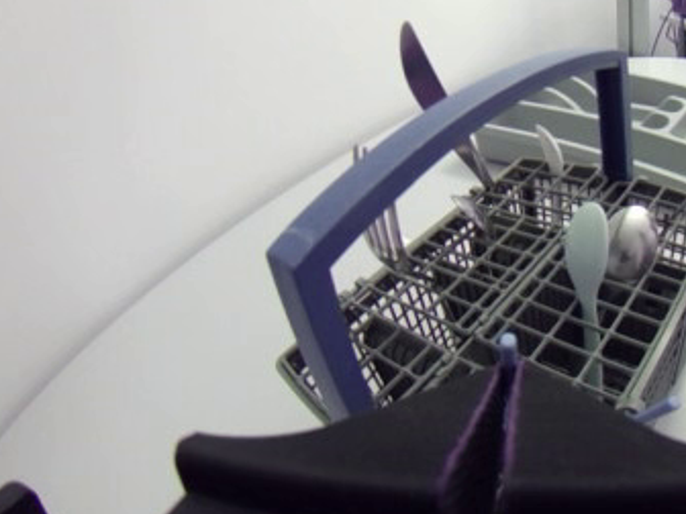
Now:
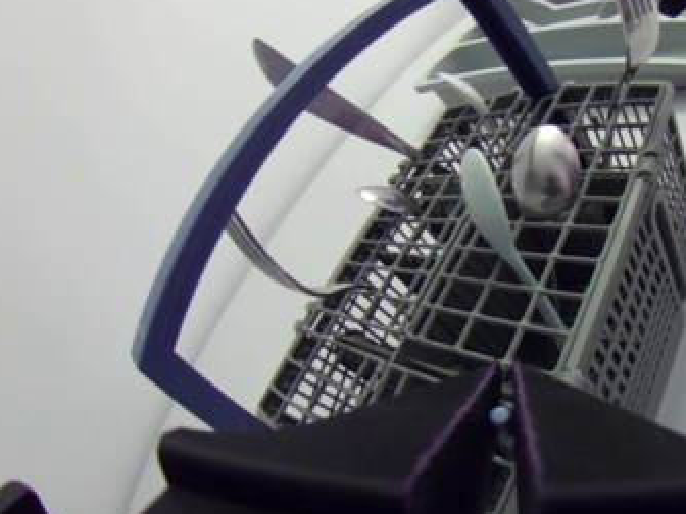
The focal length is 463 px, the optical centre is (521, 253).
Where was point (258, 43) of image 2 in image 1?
[406, 36]
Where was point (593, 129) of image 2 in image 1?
[659, 222]
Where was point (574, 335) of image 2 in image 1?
[639, 373]
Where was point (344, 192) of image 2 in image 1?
hidden
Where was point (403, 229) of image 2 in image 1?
[464, 244]
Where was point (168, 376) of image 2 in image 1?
[316, 295]
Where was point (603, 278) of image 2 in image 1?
[664, 337]
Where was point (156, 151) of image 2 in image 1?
[197, 74]
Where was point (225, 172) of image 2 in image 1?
[437, 136]
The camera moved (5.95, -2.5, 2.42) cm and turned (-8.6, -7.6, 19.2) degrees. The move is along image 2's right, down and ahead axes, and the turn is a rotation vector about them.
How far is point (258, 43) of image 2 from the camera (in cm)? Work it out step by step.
In image 1: (406, 36)
Lens distortion: too large to triangulate
Depth ~ 19.2 cm
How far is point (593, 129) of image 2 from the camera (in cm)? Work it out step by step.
In image 1: (659, 222)
Lens distortion: small
With the camera's turn undone = (659, 222) rotated by (8.6, 7.6, -19.2) degrees = (701, 90)
Parallax in x = 701 - 593 = 108 px
Pixels from centre = 701 - 521 = 180 px
Depth = (focal length * move right - pixels from centre * move ahead) / parallax = (463 * 5.95 - 180 * 2.42) / 108 = (2754.85 - 435.6) / 108 = 2319.25 / 108 = 21.5 cm
